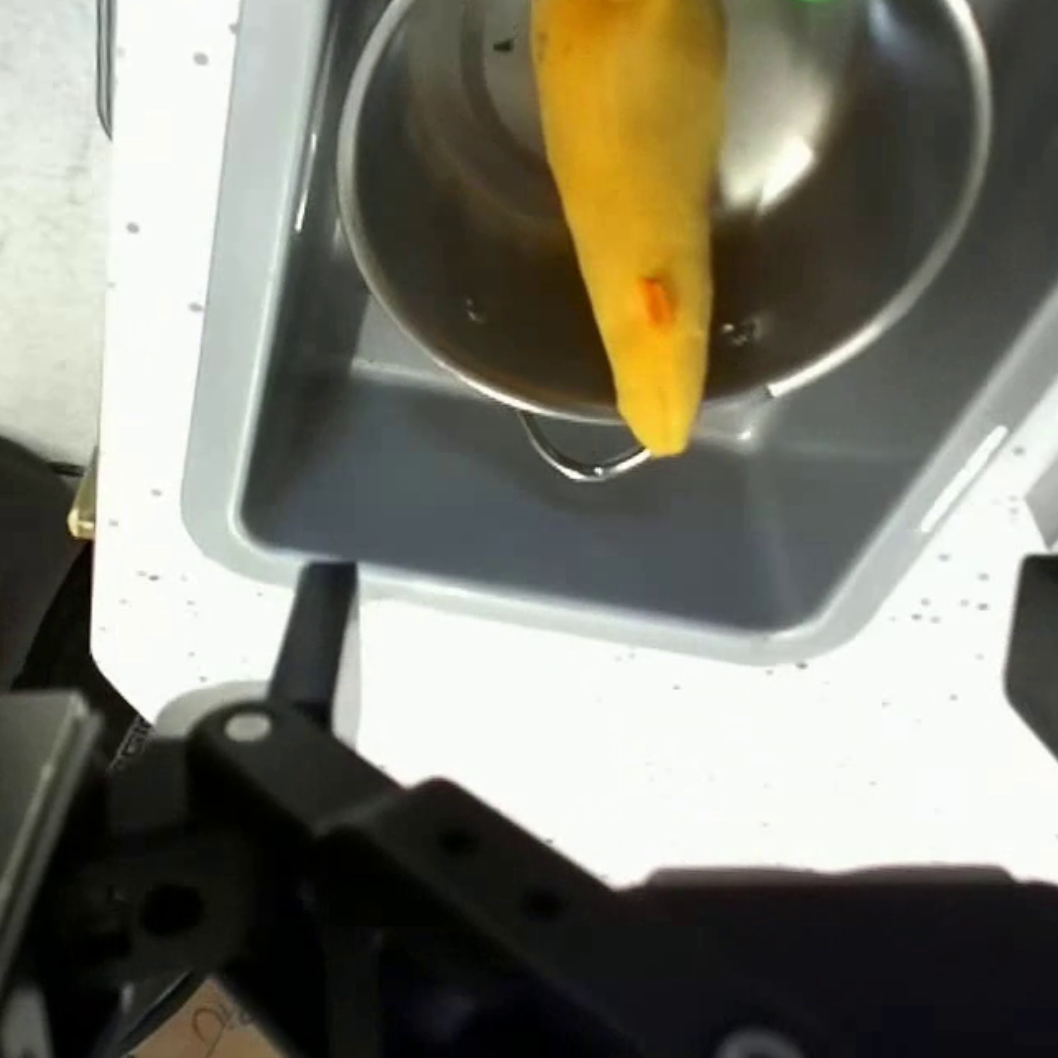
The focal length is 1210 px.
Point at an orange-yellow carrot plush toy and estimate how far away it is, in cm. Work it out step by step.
Position in the image: (632, 153)
Endpoints: (558, 196), (714, 196)
Size in the image = 714 - 558 = 156 px
Actual size ~ 3.3 cm
Depth = focal length * actual size / size in the image = 1210 * 3.3 / 156 = 25.6 cm
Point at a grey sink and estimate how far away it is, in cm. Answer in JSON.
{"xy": [487, 489], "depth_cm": 34.6}
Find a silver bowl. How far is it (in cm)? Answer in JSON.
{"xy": [454, 204], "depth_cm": 28.4}
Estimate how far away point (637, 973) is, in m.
0.08
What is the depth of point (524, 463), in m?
0.35
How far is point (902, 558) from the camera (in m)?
0.33
